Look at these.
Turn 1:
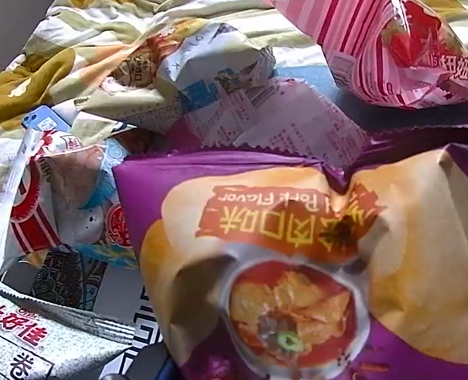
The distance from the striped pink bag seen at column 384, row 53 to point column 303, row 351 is 131 millimeters.
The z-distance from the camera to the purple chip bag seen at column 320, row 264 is 75 millimeters.
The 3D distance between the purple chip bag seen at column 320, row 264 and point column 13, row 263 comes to 185 millimeters.
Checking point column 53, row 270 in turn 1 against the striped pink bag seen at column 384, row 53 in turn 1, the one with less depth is the striped pink bag seen at column 384, row 53 in turn 1.
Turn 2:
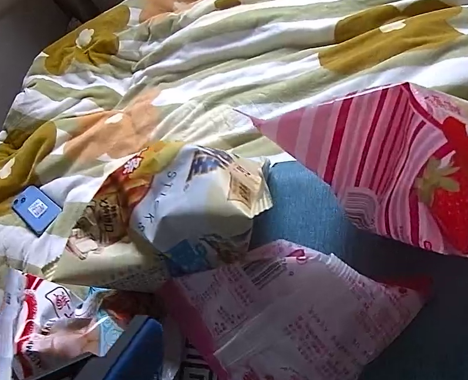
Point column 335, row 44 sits 608 millimeters from the camera.
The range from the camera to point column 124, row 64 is 949 millimeters.
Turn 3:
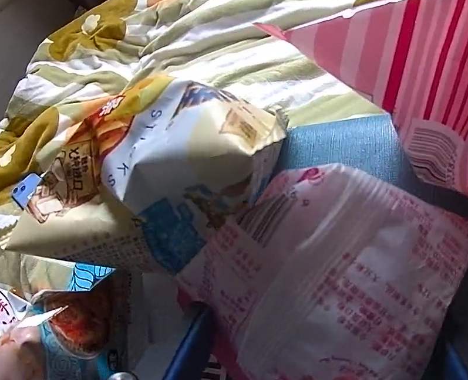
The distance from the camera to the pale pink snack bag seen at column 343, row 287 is 86 millimeters.
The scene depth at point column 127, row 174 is 119 millimeters.
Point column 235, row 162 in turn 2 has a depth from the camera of 166 millimeters.
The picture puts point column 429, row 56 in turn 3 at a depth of 82 millimeters.
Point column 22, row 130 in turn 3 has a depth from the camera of 796 millimeters.
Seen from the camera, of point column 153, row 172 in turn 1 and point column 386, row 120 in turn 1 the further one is point column 386, row 120 in turn 1.
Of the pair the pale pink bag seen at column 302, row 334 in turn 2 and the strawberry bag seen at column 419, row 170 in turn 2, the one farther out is the pale pink bag.
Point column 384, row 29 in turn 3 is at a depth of 88 millimeters.
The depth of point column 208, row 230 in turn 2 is 145 millimeters.
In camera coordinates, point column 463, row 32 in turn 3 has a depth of 74 millimeters.
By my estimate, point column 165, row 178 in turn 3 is 109 millimeters from the camera.
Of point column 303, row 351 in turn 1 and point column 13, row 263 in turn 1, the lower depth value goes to point column 303, row 351 in turn 1.
